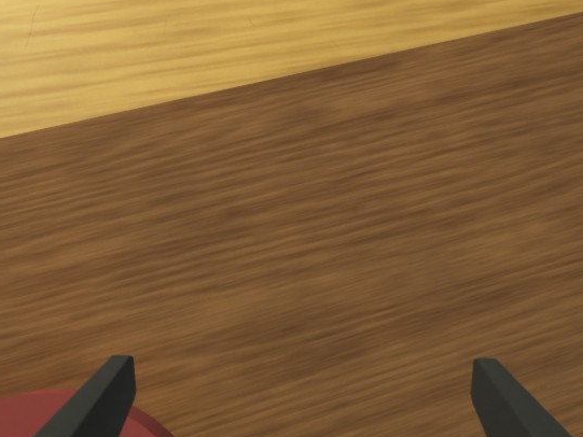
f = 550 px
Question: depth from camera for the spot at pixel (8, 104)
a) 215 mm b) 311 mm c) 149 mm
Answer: a)

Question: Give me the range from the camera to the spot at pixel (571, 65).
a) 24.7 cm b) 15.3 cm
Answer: a)

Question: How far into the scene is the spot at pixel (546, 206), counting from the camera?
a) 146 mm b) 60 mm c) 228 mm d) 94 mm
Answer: c)

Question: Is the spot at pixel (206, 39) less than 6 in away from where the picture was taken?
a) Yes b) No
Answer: b)

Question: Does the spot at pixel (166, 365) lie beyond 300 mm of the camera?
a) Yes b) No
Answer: b)

